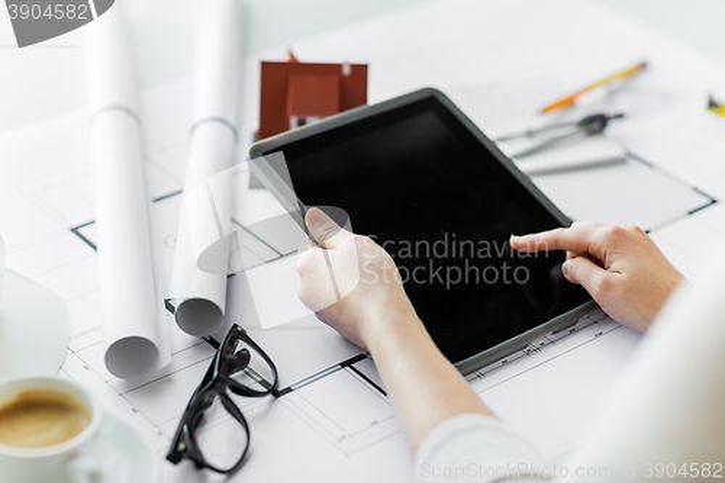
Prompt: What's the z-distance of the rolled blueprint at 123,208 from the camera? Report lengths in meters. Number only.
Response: 1.094

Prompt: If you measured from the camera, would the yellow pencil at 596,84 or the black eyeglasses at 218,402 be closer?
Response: black eyeglasses

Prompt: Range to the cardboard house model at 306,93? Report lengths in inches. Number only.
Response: 48.1

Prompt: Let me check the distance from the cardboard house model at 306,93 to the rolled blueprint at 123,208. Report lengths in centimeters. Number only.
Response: 24.9

